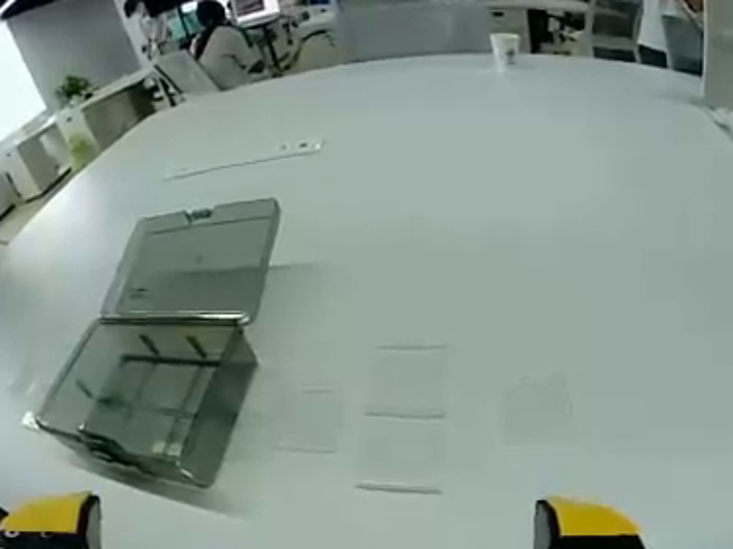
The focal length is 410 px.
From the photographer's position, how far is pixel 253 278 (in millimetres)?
321

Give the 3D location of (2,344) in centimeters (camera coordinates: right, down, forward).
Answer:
(-49.6, 8.4, 39.7)

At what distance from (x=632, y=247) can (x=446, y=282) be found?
19.9 cm

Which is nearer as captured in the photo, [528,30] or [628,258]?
[628,258]

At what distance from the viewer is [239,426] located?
0.268 m

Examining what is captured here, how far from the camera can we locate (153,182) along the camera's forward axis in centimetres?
67.8

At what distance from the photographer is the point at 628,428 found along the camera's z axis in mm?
218

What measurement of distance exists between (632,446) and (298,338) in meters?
0.264

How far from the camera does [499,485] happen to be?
211 millimetres

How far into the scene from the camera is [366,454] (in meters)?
0.241

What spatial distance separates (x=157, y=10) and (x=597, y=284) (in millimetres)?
4123

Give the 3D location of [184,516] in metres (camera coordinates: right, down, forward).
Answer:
(-0.116, 0.159, 0.217)

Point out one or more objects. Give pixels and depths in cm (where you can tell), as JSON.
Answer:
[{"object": "white table", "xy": [585, 235], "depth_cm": 36.7}, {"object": "open clear case", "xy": [159, 356]}]

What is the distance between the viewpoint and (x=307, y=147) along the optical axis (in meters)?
0.629

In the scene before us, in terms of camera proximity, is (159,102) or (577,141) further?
(159,102)

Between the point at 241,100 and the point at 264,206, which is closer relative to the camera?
the point at 264,206

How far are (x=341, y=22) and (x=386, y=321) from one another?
1.048m

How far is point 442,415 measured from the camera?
255mm
